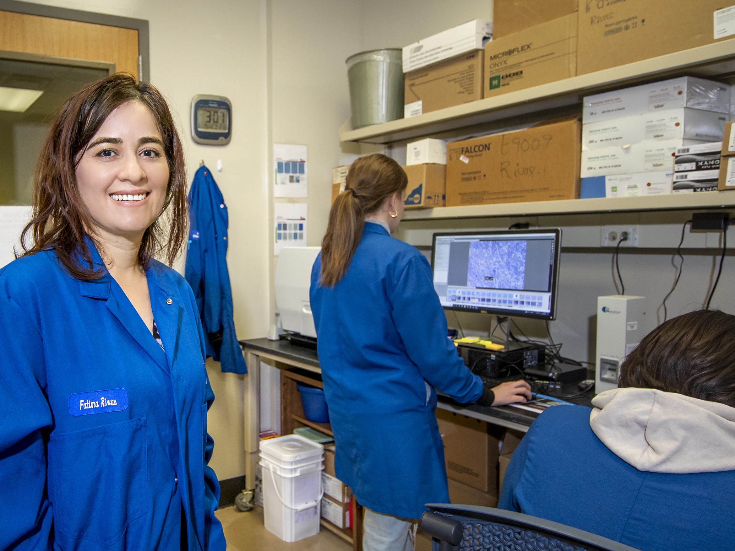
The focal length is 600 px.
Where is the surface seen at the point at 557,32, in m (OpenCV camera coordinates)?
(0.64, -0.83, 2.09)

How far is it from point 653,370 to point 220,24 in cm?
262

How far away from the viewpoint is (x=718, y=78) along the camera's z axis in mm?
1966

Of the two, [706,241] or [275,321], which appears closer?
[706,241]

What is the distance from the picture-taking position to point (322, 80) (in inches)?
128

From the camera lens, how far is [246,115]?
302 cm

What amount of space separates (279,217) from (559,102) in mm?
1474

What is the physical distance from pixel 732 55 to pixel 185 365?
1.64 m

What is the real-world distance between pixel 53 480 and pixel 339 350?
1056mm

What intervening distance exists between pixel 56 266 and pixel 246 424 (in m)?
2.22

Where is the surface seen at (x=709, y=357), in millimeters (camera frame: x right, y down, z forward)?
(549, 133, 1013)

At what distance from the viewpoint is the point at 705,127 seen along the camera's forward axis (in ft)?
6.15

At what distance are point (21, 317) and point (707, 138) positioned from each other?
191 centimetres

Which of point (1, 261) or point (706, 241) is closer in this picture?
point (706, 241)

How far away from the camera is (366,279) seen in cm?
172

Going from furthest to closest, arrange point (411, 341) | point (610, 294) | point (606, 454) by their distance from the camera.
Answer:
point (610, 294), point (411, 341), point (606, 454)

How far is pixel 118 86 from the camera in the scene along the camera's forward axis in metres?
0.98

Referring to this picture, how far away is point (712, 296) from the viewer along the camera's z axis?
2.05 metres

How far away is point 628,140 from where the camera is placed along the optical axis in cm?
195

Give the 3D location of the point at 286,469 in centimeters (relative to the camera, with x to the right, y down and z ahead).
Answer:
(-34, 82, 250)

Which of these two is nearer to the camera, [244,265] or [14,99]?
[14,99]

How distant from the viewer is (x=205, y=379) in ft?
3.41

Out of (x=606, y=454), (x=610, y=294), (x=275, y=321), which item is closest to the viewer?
(x=606, y=454)
